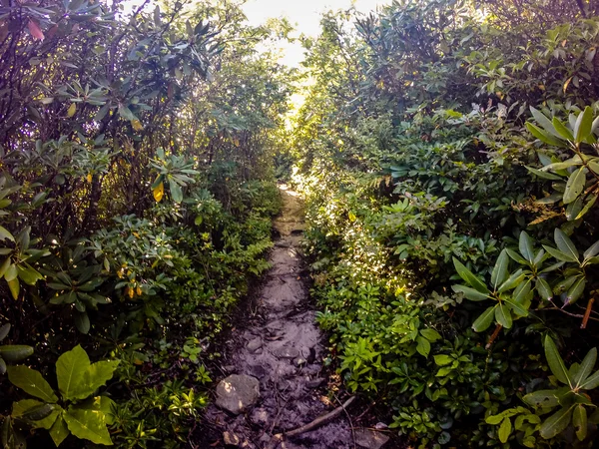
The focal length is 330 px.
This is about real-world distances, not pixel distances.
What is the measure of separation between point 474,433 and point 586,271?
4.21 feet

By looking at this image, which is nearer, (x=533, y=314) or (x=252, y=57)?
(x=533, y=314)

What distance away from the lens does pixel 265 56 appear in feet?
18.0

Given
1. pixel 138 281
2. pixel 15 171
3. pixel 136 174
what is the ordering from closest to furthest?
pixel 15 171 → pixel 138 281 → pixel 136 174

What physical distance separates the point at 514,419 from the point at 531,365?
14.7 inches

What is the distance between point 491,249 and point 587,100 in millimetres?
1472

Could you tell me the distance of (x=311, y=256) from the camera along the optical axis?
5.32 metres

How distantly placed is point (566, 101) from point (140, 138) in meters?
3.44

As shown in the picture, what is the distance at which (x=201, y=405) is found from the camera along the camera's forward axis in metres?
2.66

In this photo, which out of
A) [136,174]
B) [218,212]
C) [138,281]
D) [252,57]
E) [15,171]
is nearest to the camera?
[15,171]

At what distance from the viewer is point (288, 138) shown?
29.4ft

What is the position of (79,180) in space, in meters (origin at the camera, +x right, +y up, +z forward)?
(-1.62, 0.33, 2.46)

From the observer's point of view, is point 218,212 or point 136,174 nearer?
point 136,174

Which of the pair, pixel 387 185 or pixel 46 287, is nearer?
pixel 46 287

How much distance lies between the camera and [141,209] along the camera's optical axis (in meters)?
3.26

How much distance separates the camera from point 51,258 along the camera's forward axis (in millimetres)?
1932

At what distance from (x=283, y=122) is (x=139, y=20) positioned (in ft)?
16.8

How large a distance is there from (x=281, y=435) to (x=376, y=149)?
317cm

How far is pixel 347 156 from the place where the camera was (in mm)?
5352

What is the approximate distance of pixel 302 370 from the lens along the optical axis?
3.36 metres

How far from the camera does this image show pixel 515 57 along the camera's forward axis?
3076 millimetres

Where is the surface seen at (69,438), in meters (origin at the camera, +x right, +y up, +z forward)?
(-1.41, -1.31, 2.04)

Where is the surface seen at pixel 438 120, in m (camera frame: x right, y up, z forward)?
(1.52, 1.14, 3.65)
